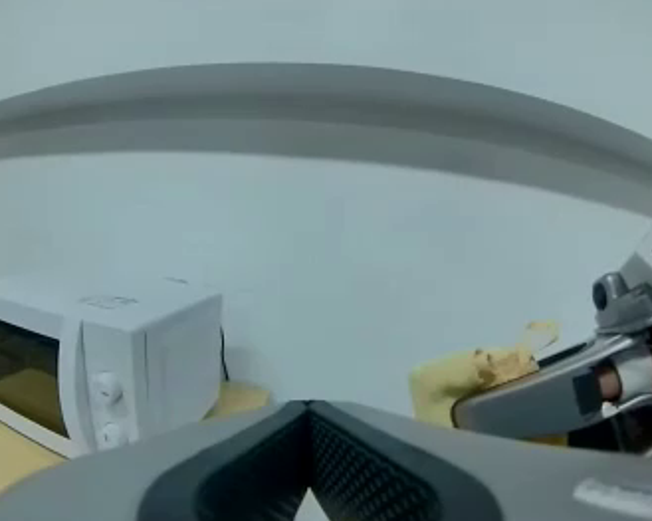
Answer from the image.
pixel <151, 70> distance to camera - 45 cm.
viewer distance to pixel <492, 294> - 63 cm.
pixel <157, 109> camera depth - 61 cm.
